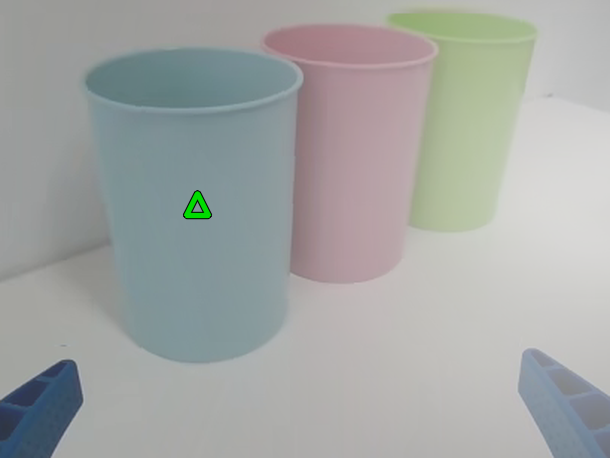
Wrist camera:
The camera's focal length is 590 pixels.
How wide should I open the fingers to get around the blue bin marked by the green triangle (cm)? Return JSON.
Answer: {"value_cm": 14.2}
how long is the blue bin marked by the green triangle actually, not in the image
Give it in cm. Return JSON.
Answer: {"value_cm": 26.5}
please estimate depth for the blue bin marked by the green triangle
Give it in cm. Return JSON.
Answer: {"value_cm": 40.8}
